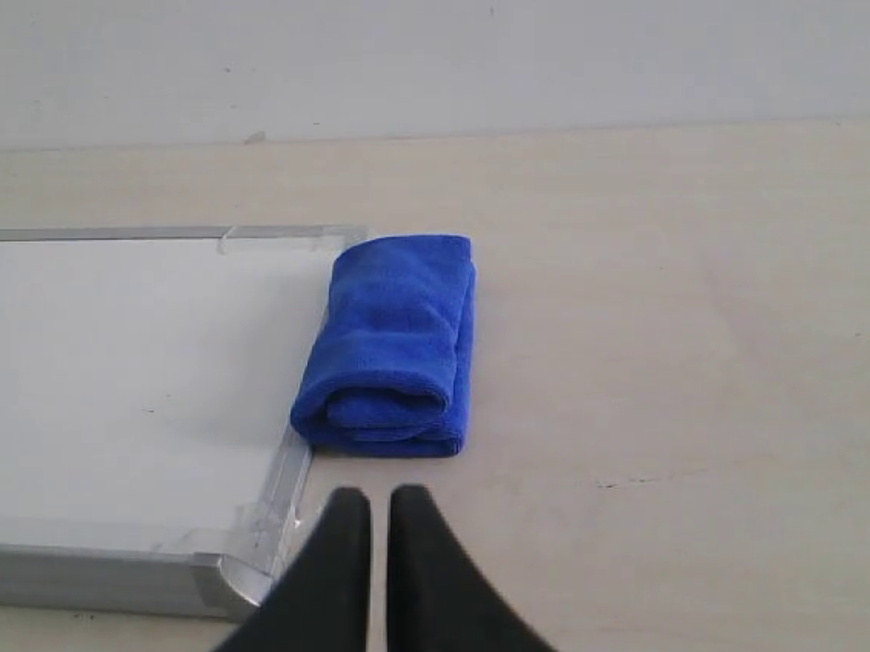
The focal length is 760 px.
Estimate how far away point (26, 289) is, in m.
0.51
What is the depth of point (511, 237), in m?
0.51
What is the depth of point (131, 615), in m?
0.30
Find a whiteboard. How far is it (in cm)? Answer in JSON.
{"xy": [99, 380], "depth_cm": 42.3}
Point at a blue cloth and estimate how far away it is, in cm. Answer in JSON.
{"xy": [385, 383], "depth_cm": 33.4}
